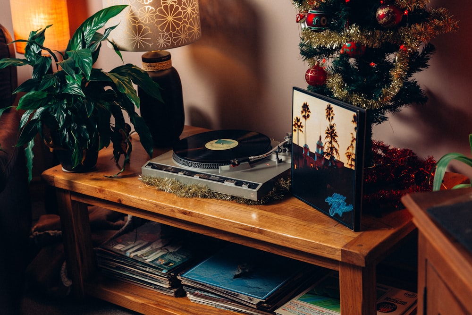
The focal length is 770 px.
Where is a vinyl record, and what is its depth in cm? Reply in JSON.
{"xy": [219, 148], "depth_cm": 222.6}
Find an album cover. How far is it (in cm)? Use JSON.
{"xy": [328, 155], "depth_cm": 188.4}
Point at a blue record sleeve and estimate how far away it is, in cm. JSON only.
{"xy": [246, 271], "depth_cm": 219.7}
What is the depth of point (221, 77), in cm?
259.3
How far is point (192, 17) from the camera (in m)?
2.313
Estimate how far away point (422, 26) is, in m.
1.879
